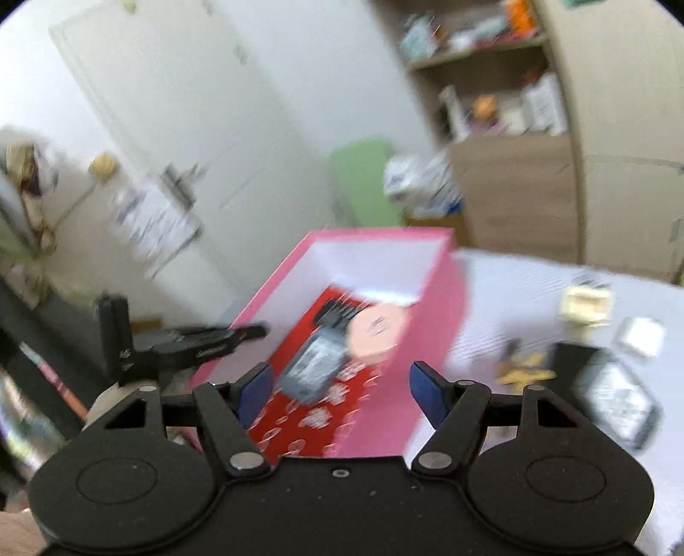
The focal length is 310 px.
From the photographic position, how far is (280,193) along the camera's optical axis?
156.6cm

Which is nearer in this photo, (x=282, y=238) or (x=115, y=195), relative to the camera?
(x=115, y=195)

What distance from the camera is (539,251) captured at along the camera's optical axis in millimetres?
1045

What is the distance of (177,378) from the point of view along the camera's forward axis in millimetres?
288

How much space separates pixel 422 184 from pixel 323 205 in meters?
0.707

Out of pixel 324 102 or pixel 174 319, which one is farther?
pixel 324 102

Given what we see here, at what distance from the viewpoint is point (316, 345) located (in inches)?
15.46

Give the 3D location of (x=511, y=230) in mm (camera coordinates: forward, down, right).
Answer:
(1063, -248, 651)

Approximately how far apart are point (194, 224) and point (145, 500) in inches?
54.41

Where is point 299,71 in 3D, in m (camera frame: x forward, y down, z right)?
(1.306, -1.134, -0.204)

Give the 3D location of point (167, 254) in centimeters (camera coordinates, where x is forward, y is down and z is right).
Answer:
(116.5, -17.0, -71.2)

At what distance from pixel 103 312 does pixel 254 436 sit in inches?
8.26

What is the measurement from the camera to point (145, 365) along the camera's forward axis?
0.255 m

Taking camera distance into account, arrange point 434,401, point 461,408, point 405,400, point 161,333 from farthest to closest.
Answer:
point 161,333
point 405,400
point 434,401
point 461,408

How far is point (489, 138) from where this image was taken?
87.7 cm

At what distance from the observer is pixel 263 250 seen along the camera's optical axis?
1524 mm

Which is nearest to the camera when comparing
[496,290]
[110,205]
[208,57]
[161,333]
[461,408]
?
[461,408]

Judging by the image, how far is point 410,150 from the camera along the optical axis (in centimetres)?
143.0

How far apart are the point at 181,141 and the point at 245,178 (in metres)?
0.372

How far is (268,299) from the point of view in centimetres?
39.3

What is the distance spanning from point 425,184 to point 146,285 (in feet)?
4.031

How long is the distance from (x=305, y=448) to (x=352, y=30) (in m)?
1.497
